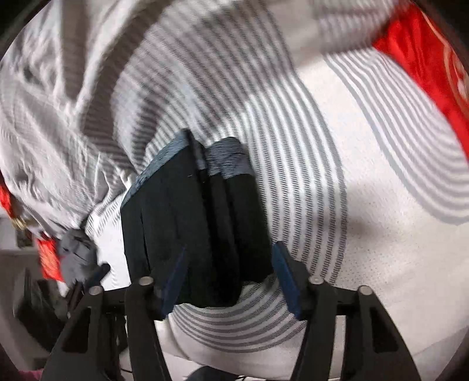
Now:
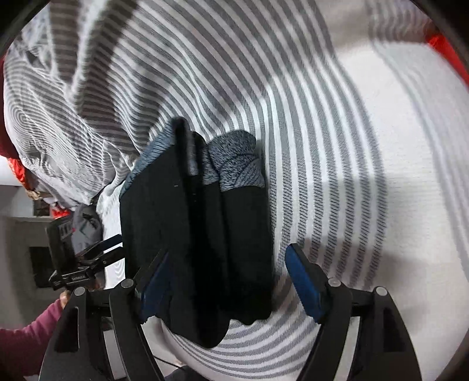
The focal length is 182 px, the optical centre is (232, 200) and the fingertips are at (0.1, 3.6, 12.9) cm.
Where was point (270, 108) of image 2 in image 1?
[249, 119]
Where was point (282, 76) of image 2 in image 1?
[257, 94]
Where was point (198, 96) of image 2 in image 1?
[191, 114]
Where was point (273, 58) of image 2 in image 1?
[249, 80]
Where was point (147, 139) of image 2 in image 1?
[143, 154]
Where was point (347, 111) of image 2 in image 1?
[308, 116]
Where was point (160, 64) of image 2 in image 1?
[161, 88]
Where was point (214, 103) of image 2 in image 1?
[205, 118]
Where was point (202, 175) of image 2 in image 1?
[208, 169]
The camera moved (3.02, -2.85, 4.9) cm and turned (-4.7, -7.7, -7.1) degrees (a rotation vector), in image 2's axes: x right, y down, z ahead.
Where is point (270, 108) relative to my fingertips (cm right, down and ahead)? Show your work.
In image 1: (249, 119)
Lens distortion: significant, but it mostly cancels in the depth
Without the rotation = (249, 119) rotated by (4.7, 7.7, 7.1) degrees = (287, 102)
Parallax in x = 287 - 270 = 17 px
Pixels from centre = 287 - 232 = 55 px
Depth = (focal length * move right - pixels from centre * move ahead) / parallax = (182 * 3.02 - 55 * 4.9) / 17 = (549.64 - 269.5) / 17 = 280.14 / 17 = 16.5 cm
Right of the camera ≈ 3.8 cm
Down from the camera ≈ -9.4 cm
From the fingertips = (right, down, depth) - fingertips = (3.8, -9.4, 16.5) - (0.1, 3.6, 12.9) = (3.7, -13.0, 3.6) cm
Between the fingers? no
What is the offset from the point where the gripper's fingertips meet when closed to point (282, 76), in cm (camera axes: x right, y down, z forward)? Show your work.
In image 1: (257, 94)
Lens distortion: too large to triangulate
Depth ≈ 15.2 cm
Right of the camera ≈ 5.3 cm
Down from the camera ≈ -12.9 cm
From the fingertips = (right, down, depth) - fingertips = (5.3, -12.9, 15.2) - (0.1, 3.6, 12.9) = (5.2, -16.5, 2.3) cm
Between the fingers? no
